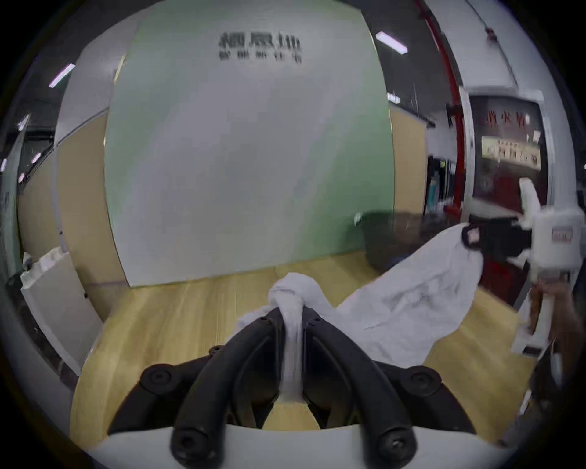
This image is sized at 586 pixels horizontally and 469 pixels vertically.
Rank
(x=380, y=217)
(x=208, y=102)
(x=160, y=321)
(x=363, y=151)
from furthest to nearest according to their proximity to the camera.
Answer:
(x=380, y=217) → (x=363, y=151) → (x=208, y=102) → (x=160, y=321)

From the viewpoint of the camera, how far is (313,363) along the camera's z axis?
0.073 m

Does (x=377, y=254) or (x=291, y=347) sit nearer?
(x=291, y=347)

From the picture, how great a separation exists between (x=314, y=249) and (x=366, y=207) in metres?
0.277

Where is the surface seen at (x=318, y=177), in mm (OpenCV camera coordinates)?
(86, -196, 565)

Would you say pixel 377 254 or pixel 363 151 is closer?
pixel 377 254

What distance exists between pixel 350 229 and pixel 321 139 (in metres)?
0.359

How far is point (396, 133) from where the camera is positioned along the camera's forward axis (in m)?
0.639

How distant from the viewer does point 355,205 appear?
64.3 cm

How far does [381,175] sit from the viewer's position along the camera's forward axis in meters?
0.646

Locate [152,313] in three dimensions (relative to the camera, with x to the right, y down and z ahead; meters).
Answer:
(-0.396, 0.222, 0.350)

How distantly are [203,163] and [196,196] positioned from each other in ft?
0.329

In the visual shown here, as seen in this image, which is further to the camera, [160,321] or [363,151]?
[363,151]

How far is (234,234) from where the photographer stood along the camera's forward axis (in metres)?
0.528

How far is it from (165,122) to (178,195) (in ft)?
0.793

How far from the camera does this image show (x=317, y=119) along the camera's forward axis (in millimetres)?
507

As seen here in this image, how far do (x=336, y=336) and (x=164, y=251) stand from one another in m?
0.583

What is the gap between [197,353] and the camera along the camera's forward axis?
26.9 cm

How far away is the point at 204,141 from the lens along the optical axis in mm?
421

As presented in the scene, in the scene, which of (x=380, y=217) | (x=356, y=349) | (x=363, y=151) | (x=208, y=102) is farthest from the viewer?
(x=380, y=217)

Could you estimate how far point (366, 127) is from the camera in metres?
0.567

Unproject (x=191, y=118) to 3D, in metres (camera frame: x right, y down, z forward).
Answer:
(-0.304, -0.352, 0.384)

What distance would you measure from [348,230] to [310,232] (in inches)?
6.51
